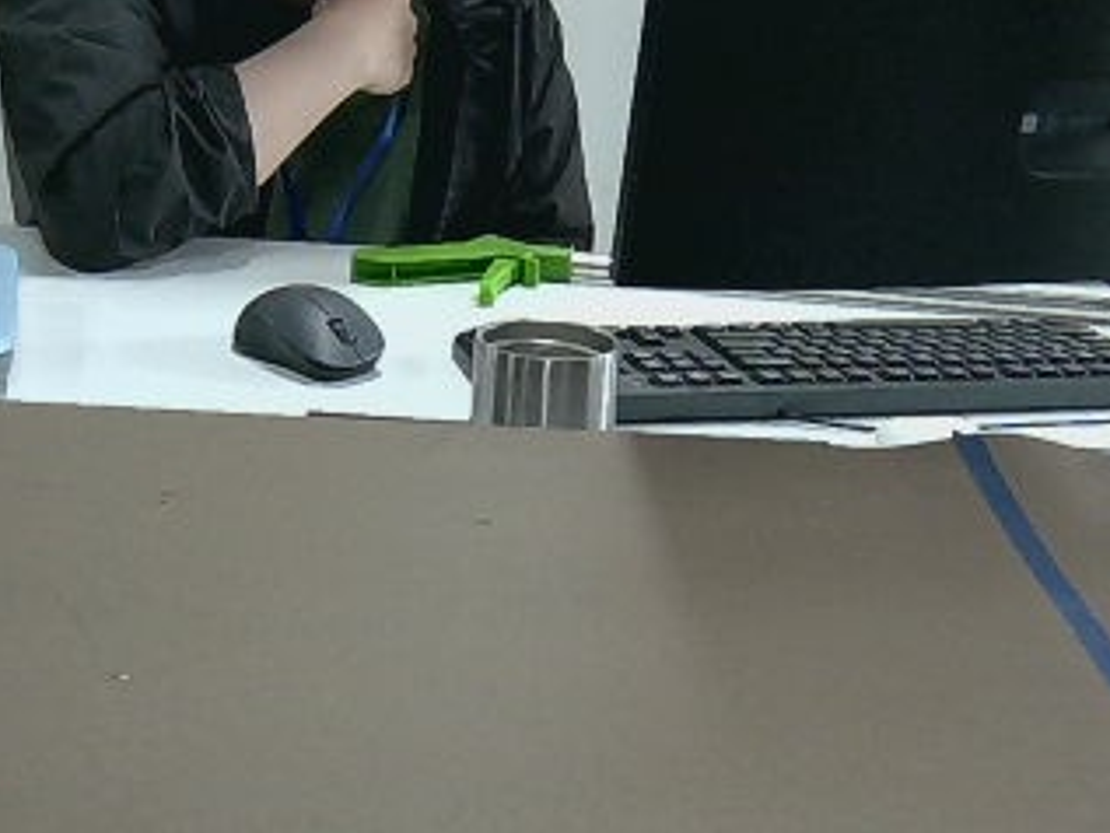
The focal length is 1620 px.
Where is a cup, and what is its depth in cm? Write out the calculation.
Position in the image: (537, 372)
Edges: (474, 374), (614, 374)
Size in the image = 614 - 474 = 140 px
Real size ≈ 5.4 cm
Distance from the camera = focal length · real size / size in the image = 1620 · 5.4 / 140 = 62.5 cm
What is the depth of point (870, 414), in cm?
95.5
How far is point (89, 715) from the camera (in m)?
0.390
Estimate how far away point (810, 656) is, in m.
0.442
